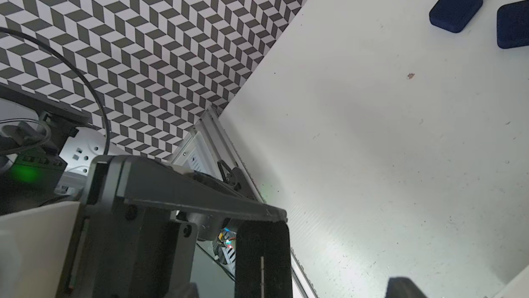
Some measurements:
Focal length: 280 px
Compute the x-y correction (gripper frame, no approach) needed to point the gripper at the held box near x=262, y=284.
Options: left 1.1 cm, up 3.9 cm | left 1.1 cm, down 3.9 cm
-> left 1.1 cm, down 3.9 cm
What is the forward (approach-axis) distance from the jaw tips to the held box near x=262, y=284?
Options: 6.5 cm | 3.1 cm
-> 3.1 cm
